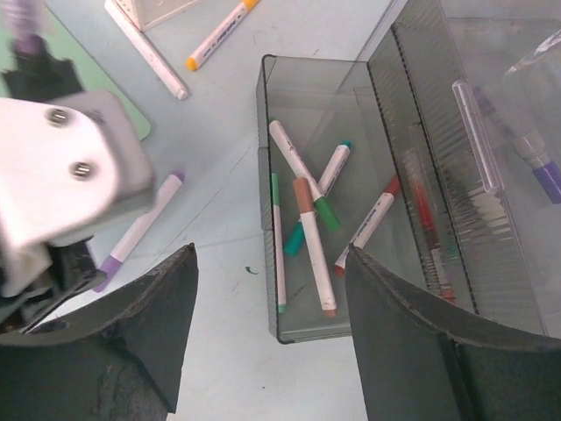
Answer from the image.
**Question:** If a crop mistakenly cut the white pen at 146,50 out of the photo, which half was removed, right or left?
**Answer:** left

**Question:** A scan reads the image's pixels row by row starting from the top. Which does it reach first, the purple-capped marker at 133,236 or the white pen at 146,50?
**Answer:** the white pen

